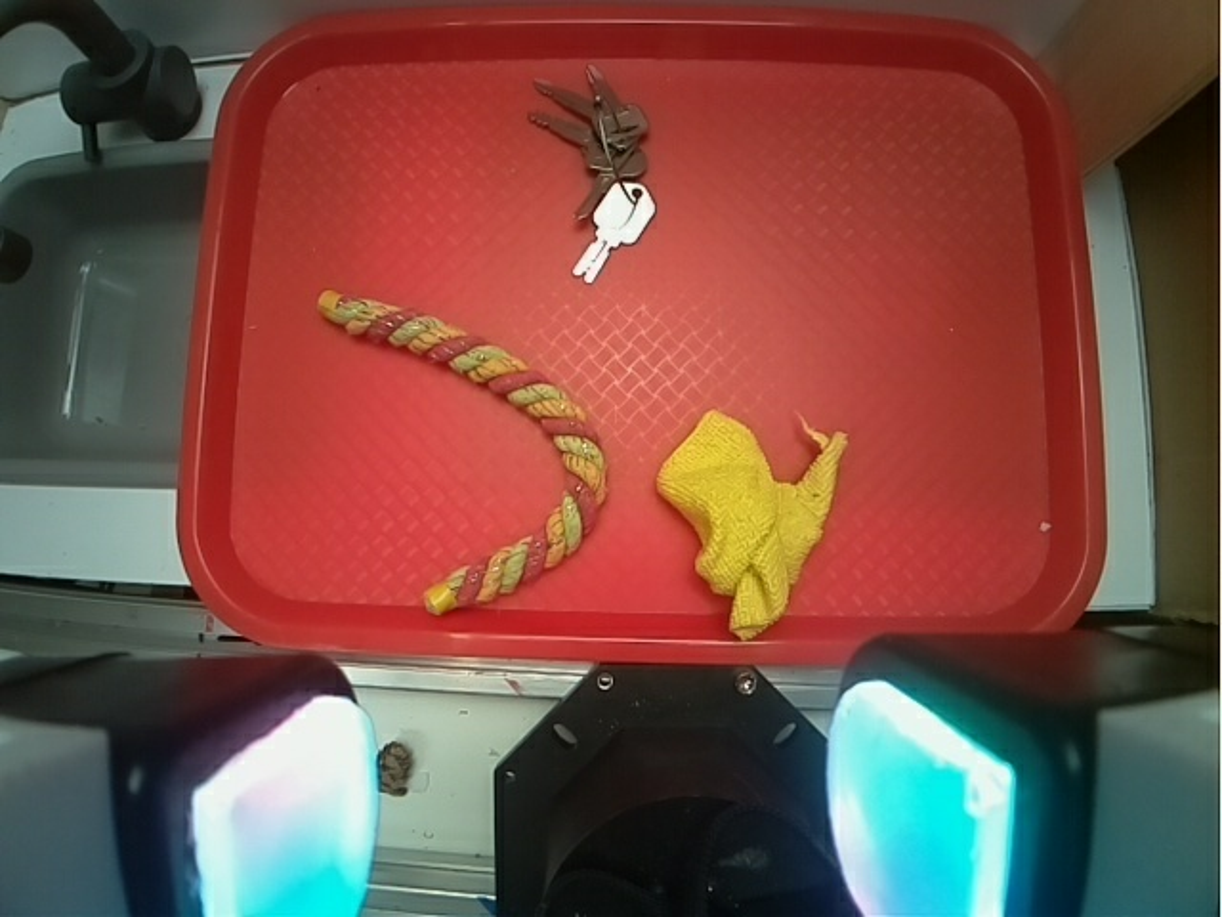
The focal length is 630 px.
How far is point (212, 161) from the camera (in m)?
0.30
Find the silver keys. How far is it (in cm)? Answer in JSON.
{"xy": [602, 153], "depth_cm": 29.9}
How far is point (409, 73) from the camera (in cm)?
30.9
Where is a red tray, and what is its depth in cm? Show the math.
Position in the image: (917, 247)
Opposite edges: (196, 328), (1095, 341)
Size in the image = √((1095 − 196)² + (341 − 328)²) = 899 px
Physical size ≈ 42.1 cm
Depth = focal length × physical size ÷ size in the image = 630 × 42.1 ÷ 899 = 29.5 cm
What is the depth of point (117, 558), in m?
0.30
